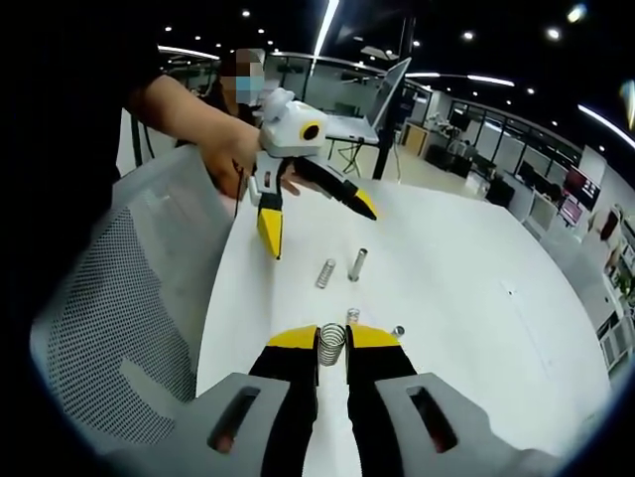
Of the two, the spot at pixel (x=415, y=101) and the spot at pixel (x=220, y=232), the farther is the spot at pixel (x=415, y=101).
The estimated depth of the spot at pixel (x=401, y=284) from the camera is 32.6 centimetres.
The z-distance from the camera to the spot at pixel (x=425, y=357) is 22.3 centimetres.
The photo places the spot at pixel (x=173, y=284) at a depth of 21.0 centimetres.
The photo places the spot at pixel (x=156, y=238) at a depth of 19.9 centimetres.
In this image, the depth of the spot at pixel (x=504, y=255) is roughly 46.5 centimetres.
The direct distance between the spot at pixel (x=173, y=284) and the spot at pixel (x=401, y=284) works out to 34.0 centimetres.
